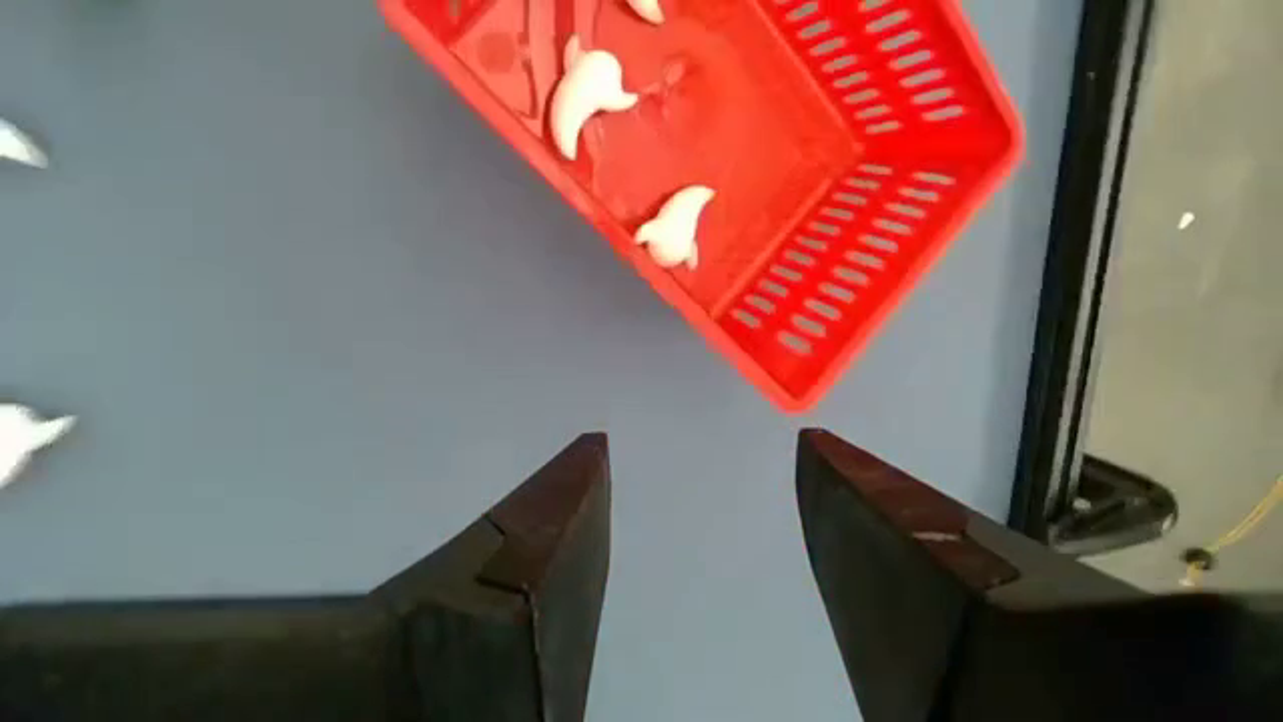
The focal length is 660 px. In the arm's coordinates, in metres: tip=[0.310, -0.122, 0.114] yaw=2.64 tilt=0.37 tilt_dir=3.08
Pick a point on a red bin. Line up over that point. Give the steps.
Red bin: pixel (722, 141)
Where the gripper would land: (553, 349)
Error right in the image ~ 0.057 m
Error up in the image ~ 0.068 m
Image right, in the arm's axes = (cos(yaw), sin(yaw)) = (cos(2.64), sin(2.64)) = (-0.877, 0.481)
Image up, in the arm's axes = (-sin(yaw), cos(yaw)) = (-0.481, -0.877)
Move = error right * image right + error up * image up = 0.057 * (-0.877, 0.481) + 0.068 * (-0.481, -0.877) = (-0.083, -0.032) m
Goal = tip + move = (0.310, -0.122) + (-0.083, -0.032) = (0.227, -0.154) m
Distance to move = sqrt((-0.083)**2 + (-0.032)**2) = 0.089 m
Lined up to begin with (within 0.02 m)? 0.089 >= 0.02, so no
